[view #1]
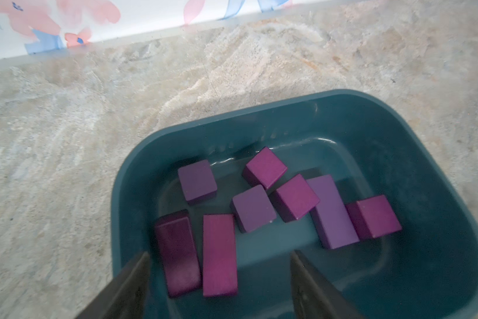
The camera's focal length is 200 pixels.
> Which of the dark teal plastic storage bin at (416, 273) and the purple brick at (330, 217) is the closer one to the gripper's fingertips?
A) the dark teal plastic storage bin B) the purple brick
B) the purple brick
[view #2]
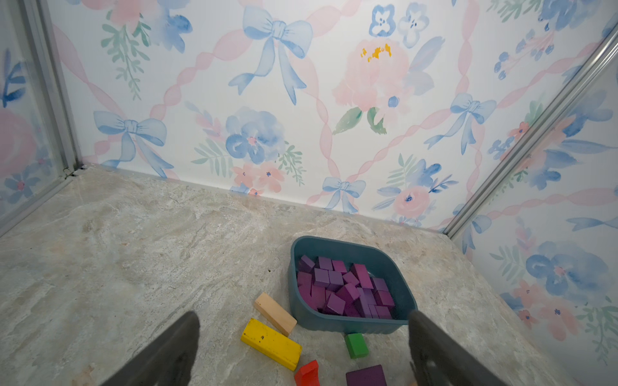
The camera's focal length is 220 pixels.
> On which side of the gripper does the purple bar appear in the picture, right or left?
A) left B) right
B) right
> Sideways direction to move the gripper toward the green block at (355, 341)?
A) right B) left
A) right
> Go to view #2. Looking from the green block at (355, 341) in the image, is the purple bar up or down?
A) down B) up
B) up
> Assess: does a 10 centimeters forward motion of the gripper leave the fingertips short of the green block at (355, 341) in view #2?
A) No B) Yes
B) Yes
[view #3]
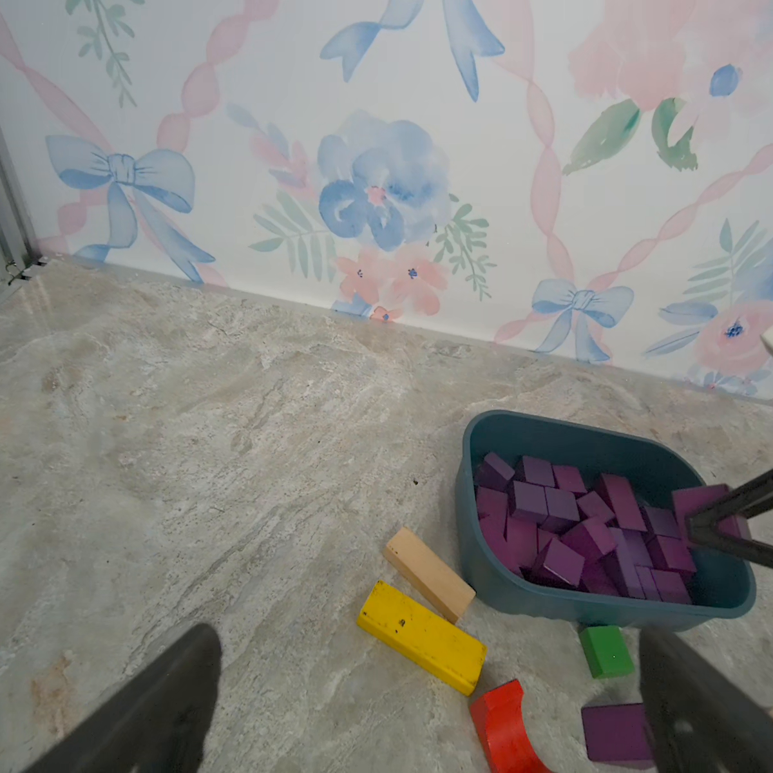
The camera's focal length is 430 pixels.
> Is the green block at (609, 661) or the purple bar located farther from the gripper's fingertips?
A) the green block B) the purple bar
B) the purple bar
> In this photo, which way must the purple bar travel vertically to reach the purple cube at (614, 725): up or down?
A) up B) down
B) down
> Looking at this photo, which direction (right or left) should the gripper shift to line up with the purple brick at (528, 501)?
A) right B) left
A) right
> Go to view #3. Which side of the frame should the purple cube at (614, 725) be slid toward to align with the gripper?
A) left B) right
A) left
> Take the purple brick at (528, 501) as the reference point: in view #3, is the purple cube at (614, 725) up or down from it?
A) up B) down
B) down
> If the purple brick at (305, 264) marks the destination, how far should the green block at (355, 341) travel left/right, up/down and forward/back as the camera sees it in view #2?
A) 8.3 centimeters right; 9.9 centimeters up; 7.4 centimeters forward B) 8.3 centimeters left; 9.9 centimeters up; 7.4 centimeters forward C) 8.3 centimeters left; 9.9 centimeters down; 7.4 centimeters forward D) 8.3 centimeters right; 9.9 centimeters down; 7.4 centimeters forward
B) 8.3 centimeters left; 9.9 centimeters up; 7.4 centimeters forward
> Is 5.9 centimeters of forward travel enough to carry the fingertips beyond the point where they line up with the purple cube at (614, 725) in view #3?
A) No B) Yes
A) No
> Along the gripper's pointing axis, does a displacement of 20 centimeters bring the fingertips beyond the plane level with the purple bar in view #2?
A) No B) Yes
A) No
